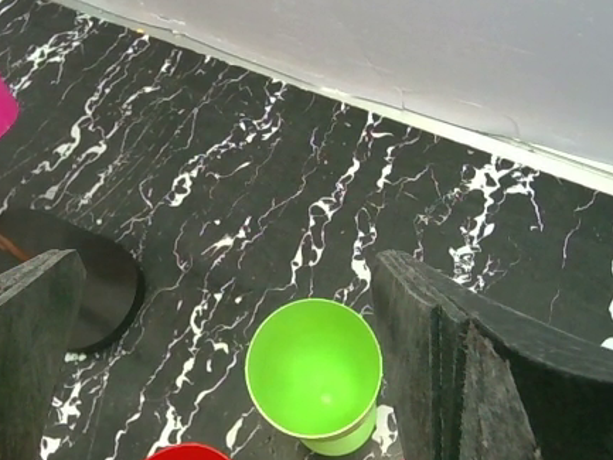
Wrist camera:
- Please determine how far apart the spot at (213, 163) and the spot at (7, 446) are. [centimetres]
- 53.1 centimetres
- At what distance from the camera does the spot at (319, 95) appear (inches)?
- 25.4 inches
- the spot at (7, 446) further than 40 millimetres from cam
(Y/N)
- Y
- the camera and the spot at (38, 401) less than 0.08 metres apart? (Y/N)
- N
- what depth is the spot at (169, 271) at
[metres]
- 0.566 metres
